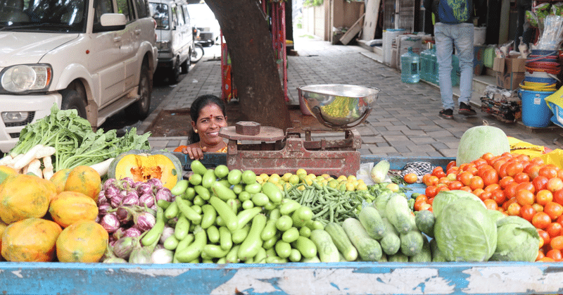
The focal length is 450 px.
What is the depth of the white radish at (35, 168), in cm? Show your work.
Edges: (37, 158), (37, 176)
True size ≈ 10.7 cm
Apparent size = 176 − 158 = 18 px
Distance = focal length × true size ÷ apparent size = 450 × 10.7 ÷ 18 = 267.5 cm
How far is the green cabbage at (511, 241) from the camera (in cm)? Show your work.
Edges: (489, 259), (536, 228)
True size ≈ 22.3 cm
Apparent size = √((536 − 489)² + (259 − 228)²) = 56 px
Distance = focal length × true size ÷ apparent size = 450 × 22.3 ÷ 56 = 179.2 cm
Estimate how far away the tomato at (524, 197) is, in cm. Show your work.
Edges: (515, 197), (534, 197)
True size ≈ 9.7 cm
Apparent size = 534 − 515 = 19 px
Distance = focal length × true size ÷ apparent size = 450 × 9.7 ÷ 19 = 229.7 cm
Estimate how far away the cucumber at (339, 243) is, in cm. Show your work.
Edges: (329, 222), (354, 260)
True size ≈ 19.0 cm
Apparent size = √((354 − 329)² + (260 − 222)²) = 45 px
Distance = focal length × true size ÷ apparent size = 450 × 19.0 ÷ 45 = 190.0 cm
